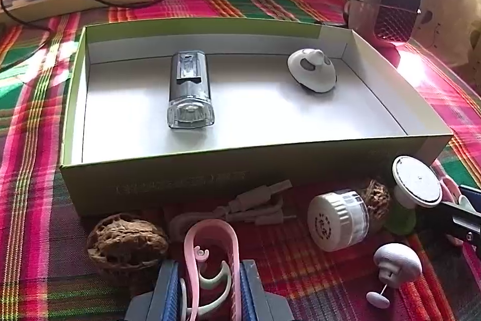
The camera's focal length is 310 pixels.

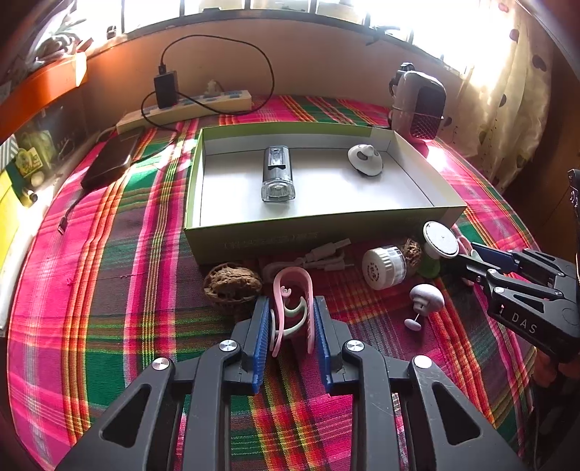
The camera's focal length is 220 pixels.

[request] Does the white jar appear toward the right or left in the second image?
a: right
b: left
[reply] a
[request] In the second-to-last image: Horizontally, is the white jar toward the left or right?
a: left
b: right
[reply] b
